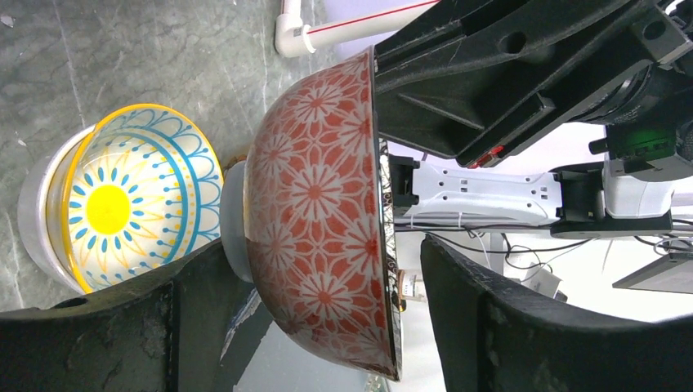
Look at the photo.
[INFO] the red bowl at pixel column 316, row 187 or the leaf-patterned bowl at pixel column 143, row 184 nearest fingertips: The red bowl.
